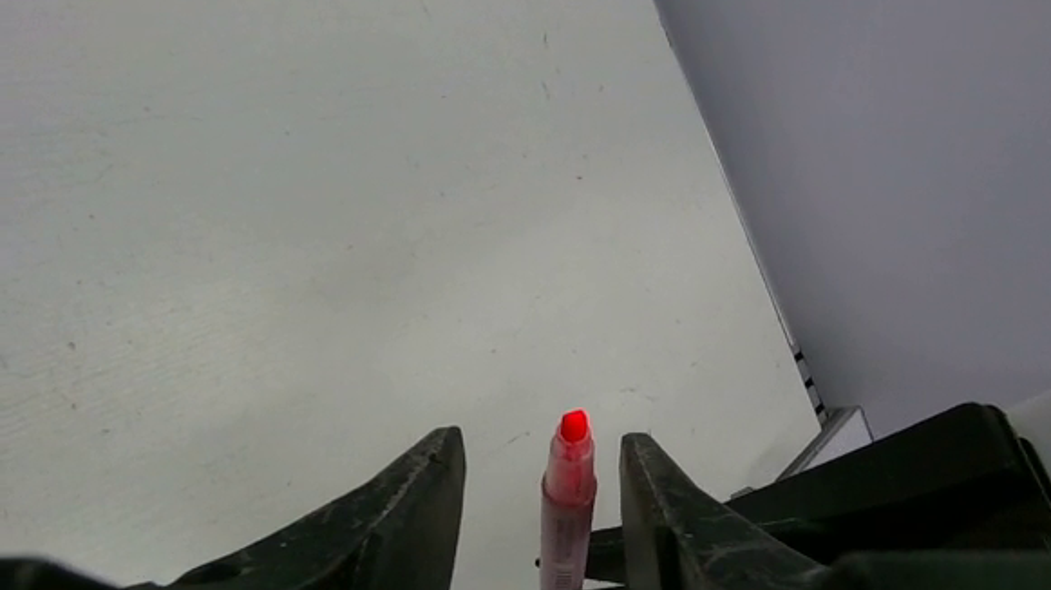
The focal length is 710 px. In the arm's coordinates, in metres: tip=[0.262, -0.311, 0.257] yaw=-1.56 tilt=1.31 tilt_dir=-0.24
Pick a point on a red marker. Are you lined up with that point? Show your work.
Red marker: at (568, 478)
Spot straight below the gripper: (192, 528)
Error right in the picture ≈ -0.002 m
Error up in the picture ≈ -0.008 m (measured in the arm's xy plane; from this camera angle, the point appears above the landing spot)
Picture right, in the arm's axes = (cos(yaw), sin(yaw)) = (cos(-1.56), sin(-1.56)) = (0.011, -1.000)
Picture up, in the arm's axes = (-sin(yaw), cos(yaw)) = (1.000, 0.011)
Move = error right × picture right + error up × picture up = -0.002 × (0.011, -1.000) + (-0.008) × (1.000, 0.011) = (-0.008, 0.002) m
Target = tip + move = (0.262, -0.311) + (-0.008, 0.002) = (0.254, -0.309) m
Distance to move = √((-0.008)² + 0.002²) = 0.008 m
Lined up (within 0.02 m)? 0.008 < 0.02, so yes
